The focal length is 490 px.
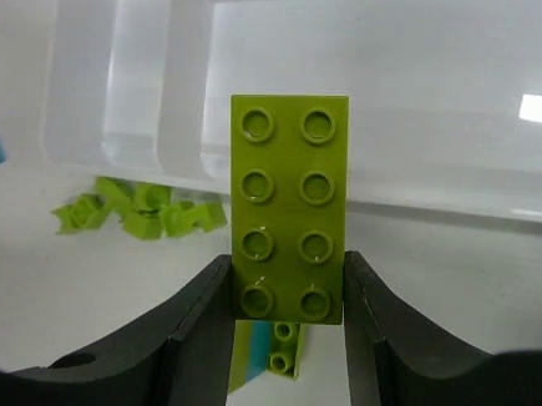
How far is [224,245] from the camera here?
0.271 meters

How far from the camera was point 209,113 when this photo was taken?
270mm

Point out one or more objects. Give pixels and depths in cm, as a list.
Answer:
- table (6, 272): 35.4 cm
- lime green brick (289, 184): 13.1 cm

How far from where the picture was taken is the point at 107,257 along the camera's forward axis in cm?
31.0

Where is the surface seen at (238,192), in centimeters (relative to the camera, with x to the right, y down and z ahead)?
(-0.9, -0.3, 13.4)

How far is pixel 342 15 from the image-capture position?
0.770ft

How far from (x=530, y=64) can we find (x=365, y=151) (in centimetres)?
7.9

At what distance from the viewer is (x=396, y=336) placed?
0.269 ft

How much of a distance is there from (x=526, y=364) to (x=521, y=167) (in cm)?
19.0

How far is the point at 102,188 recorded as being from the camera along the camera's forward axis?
30.1 centimetres

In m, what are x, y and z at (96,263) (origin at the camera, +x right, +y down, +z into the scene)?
(-0.108, 0.038, 0.315)

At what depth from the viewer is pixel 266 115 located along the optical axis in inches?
5.02

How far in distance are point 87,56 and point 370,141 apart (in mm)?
173

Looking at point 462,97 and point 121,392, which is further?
point 462,97

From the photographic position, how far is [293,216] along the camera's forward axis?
13.2 cm

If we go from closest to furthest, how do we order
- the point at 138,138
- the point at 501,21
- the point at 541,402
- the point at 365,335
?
1. the point at 541,402
2. the point at 365,335
3. the point at 501,21
4. the point at 138,138

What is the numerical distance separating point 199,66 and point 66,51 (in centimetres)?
7.7

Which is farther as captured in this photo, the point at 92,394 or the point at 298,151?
the point at 298,151
